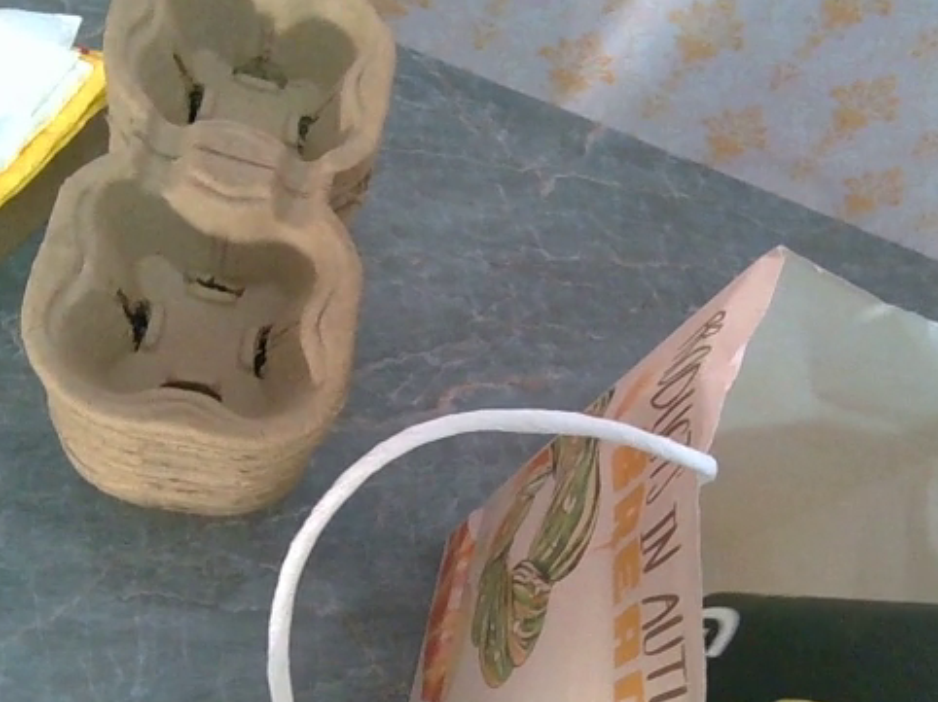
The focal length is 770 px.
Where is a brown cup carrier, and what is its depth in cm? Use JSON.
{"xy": [292, 65], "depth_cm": 33.6}
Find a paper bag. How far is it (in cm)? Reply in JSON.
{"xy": [898, 463], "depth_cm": 26.0}
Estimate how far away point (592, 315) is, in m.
0.524
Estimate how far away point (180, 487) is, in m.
0.303
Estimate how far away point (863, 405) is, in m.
0.240
